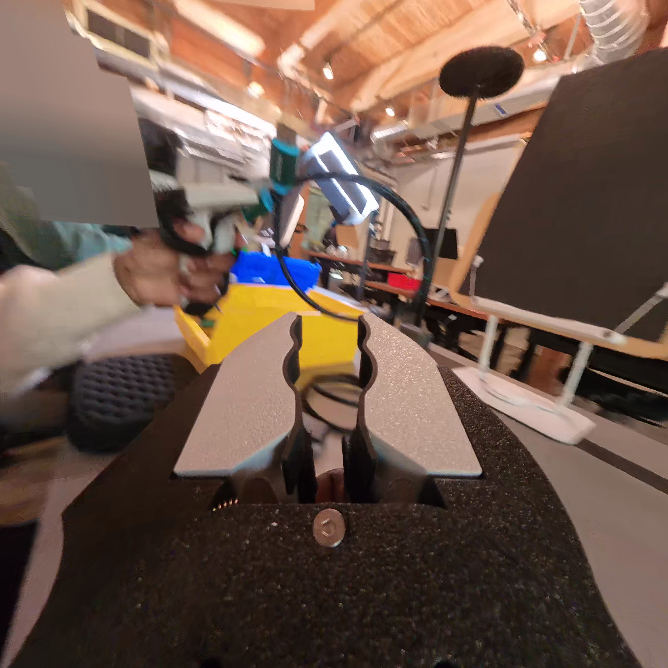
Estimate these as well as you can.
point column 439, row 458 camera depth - 66 mm
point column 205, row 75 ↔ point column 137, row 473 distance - 5257 mm
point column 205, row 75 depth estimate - 3689 mm
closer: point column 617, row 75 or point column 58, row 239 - point column 617, row 75
